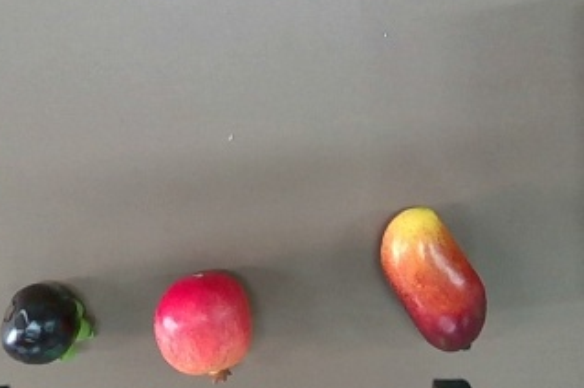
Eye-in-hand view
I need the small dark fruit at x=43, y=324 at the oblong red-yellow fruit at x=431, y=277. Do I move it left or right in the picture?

right

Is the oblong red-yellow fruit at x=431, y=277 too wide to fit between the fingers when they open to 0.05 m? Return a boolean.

true

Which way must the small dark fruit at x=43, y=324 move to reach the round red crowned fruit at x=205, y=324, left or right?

right

